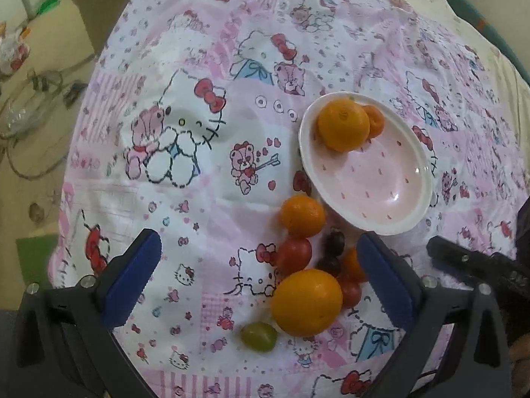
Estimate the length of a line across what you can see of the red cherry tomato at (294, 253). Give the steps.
True size: about 3.7 cm
Opposite edges: (274, 262), (311, 246)
Size in pixels = sqrt((311 - 274)^2 + (262 - 246)^2) = 40 px
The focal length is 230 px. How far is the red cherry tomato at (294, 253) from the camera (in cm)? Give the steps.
Distance = focal length * true size / size in pixels = 230 * 3.7 / 40 = 21.3 cm
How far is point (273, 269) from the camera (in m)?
0.204
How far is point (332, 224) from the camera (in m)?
0.233
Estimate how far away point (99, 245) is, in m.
0.175
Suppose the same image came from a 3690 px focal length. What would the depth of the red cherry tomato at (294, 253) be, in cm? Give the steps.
Distance = focal length * true size / size in pixels = 3690 * 3.7 / 40 = 341.3 cm
